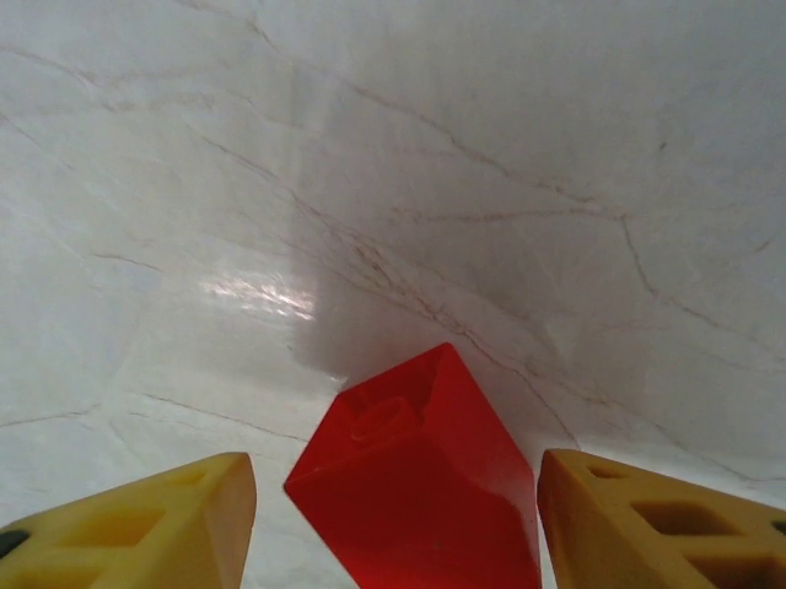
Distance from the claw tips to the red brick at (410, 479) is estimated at 1.6 cm.
